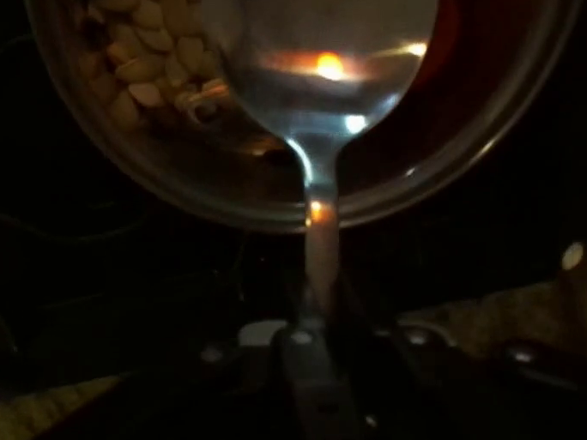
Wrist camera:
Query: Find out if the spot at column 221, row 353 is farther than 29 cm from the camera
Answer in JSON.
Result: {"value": false}
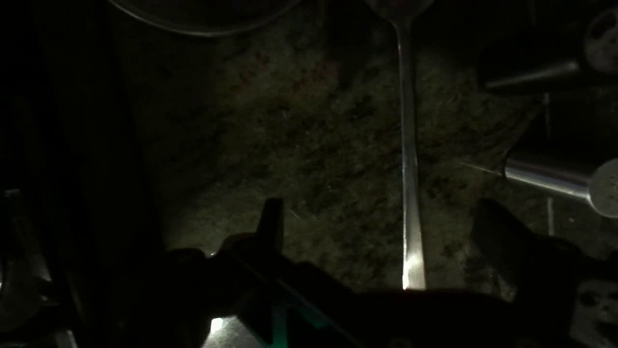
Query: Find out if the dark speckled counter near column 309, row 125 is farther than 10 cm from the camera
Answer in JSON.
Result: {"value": true}
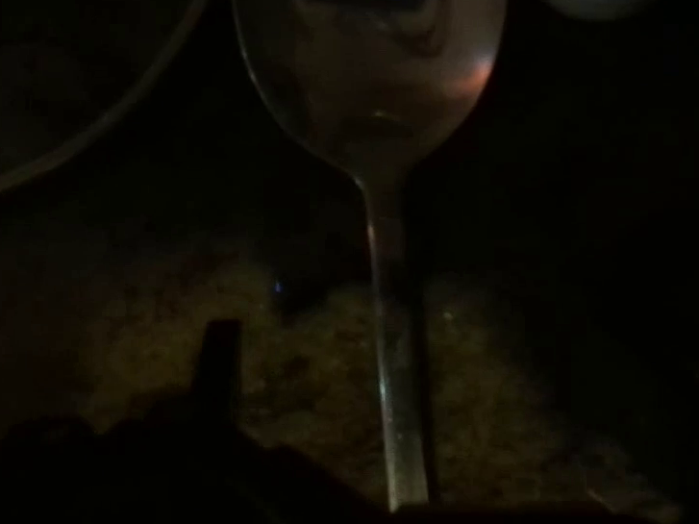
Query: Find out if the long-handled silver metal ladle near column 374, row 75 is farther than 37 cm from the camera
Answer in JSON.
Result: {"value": false}
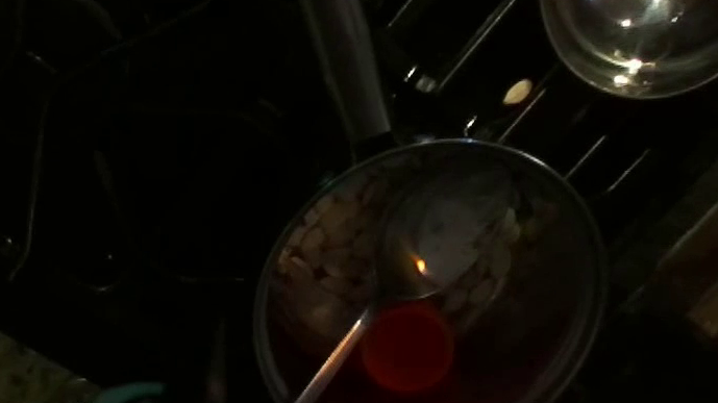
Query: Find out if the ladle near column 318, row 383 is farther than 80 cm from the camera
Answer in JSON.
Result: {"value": false}
